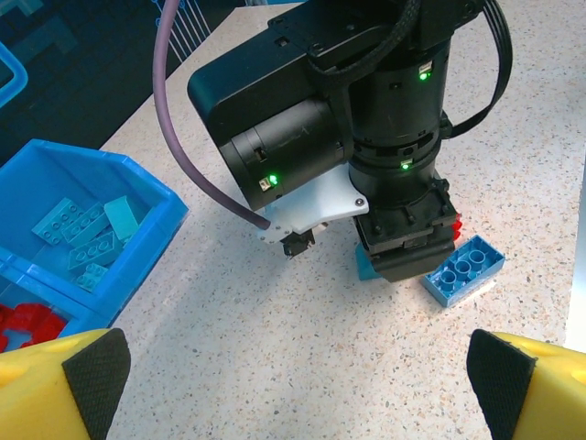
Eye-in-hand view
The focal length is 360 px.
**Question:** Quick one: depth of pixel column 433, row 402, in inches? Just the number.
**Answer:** 11

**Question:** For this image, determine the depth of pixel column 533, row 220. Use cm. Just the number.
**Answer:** 34

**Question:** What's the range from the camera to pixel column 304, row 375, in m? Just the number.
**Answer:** 0.31

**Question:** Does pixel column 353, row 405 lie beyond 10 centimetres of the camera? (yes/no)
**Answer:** Yes

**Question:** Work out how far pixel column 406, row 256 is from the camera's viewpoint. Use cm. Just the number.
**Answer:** 25

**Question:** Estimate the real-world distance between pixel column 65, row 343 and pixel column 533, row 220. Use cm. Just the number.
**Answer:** 38

